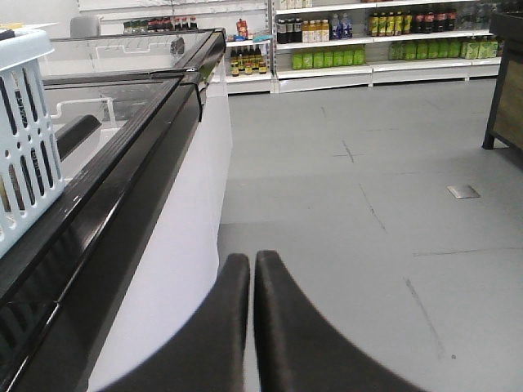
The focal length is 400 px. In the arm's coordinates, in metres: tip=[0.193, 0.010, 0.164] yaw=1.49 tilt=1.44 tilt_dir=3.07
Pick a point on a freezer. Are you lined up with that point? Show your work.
Freezer: pixel (123, 163)
Going straight down, the gripper lands: below the image
Gap right in the image: about -0.148 m
Gap up in the image: about 0.327 m
Image right, in the arm's axes = (cos(yaw), sin(yaw)) = (cos(1.49), sin(1.49)) = (0.081, 0.997)
Image up, in the arm's axes = (-sin(yaw), cos(yaw)) = (-0.997, 0.081)
Move = gap right * image right + gap up * image up = -0.148 * (0.081, 0.997) + 0.327 * (-0.997, 0.081) = (-0.338, -0.121) m
New position = tip + move = (0.193, 0.010) + (-0.338, -0.121) = (-0.145, -0.111) m
Distance to move = sqrt((-0.338)^2 + (-0.121)^2) = 0.359 m
Lined up (within 0.02 m)? 0.359 >= 0.02, so no
